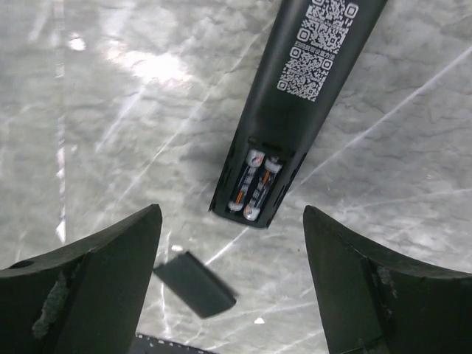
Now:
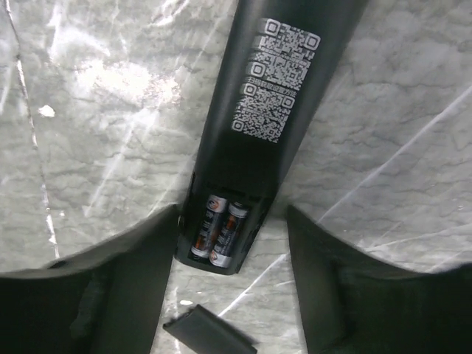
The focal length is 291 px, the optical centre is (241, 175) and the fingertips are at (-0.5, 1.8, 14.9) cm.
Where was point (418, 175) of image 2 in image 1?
[396, 143]
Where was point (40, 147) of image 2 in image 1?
[64, 79]
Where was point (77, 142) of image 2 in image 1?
[99, 78]
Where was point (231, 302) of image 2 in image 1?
[218, 250]
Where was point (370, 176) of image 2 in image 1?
[356, 139]
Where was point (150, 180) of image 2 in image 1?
[162, 122]
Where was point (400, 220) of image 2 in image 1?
[377, 184]
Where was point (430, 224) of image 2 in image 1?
[402, 190]
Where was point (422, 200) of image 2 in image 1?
[397, 166]
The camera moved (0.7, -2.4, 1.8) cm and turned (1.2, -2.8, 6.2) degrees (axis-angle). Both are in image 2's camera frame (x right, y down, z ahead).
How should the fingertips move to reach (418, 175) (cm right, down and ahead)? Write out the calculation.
Same point in image 1: (396, 143)
Lens distortion: small
With the camera's turn undone = (396, 143) rotated by (-1.2, 2.8, -6.2) degrees = (410, 131)
Disparity in y = 131 - 175 = -44 px
Pixels from centre = 131 - 175 = -44 px
Depth = (focal length * move down - pixels from centre * move ahead) / disparity = (291 * (-2.4) - (-44) * 1.8) / (-44) = (-698.4 - (-79.2)) / (-44) = -619.2 / (-44) = 14.1 cm
Right of the camera = (x - centre x) * depth / focal length = (418 - 241) * 14.1 / 291 = 8.6 cm
Down from the camera = (y - centre y) * depth / focal length = (175 - 175) * 14.1 / 291 = 0.0 cm
Offset = (right, down, depth) - fingertips = (8.6, 0.0, 14.1) - (-0.5, 1.8, 14.9) = (9.1, -1.8, -0.8) cm
Between the fingers? no
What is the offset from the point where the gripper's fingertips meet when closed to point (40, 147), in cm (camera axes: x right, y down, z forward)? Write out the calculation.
Same point in image 1: (64, 79)
Lens distortion: small
With the camera's turn undone = (64, 79) rotated by (-1.2, 2.8, -6.2) degrees = (75, 107)
Disparity in y = 107 - 147 = -40 px
Pixels from centre = 107 - 175 = -68 px
Depth = (focal length * move down - pixels from centre * move ahead) / disparity = (291 * (-2.4) - (-68) * 1.8) / (-40) = (-698.4 - (-122.4)) / (-40) = -576 / (-40) = 14.4 cm
Right of the camera ~ -10.1 cm
Down from the camera ~ -1.4 cm
Offset = (right, down, depth) - fingertips = (-10.1, -1.4, 14.4) - (-0.5, 1.8, 14.9) = (-9.6, -3.2, -0.5) cm
Between the fingers? no
